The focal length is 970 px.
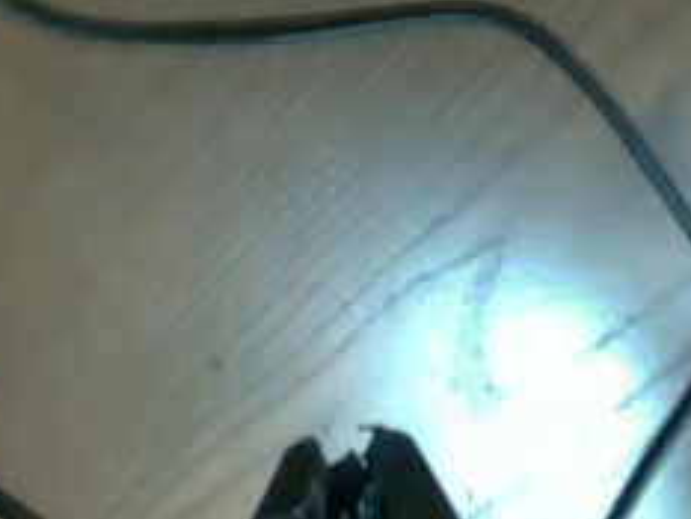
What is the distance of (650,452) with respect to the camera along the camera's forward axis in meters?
0.338

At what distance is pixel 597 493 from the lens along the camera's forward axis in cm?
34.5

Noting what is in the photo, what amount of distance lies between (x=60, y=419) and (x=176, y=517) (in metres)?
0.055

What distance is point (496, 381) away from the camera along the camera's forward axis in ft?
1.088

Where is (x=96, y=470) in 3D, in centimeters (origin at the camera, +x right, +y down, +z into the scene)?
(-8.9, 7.4, 34.9)

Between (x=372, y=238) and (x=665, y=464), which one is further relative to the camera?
(x=665, y=464)

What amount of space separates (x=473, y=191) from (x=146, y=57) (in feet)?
0.367

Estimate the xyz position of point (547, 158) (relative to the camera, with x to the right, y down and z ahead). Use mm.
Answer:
(64, -32, 305)

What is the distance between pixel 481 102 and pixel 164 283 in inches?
4.74

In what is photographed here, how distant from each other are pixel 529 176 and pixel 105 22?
142mm

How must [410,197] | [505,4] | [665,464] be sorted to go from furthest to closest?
[665,464], [410,197], [505,4]

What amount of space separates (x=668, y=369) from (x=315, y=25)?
163mm

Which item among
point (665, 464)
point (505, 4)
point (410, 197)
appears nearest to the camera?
point (505, 4)

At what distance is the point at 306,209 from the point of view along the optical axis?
31.3 centimetres

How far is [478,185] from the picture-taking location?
0.308m

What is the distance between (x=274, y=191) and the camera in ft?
1.022

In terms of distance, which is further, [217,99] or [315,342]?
[315,342]

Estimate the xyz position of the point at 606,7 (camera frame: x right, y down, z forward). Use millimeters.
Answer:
(79, -77, 288)

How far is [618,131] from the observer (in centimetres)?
30.0

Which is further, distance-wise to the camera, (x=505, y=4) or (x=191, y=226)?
(x=191, y=226)

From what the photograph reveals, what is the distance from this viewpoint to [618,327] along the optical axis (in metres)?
0.323

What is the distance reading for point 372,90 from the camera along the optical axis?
0.982ft

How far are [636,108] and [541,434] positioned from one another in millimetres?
116
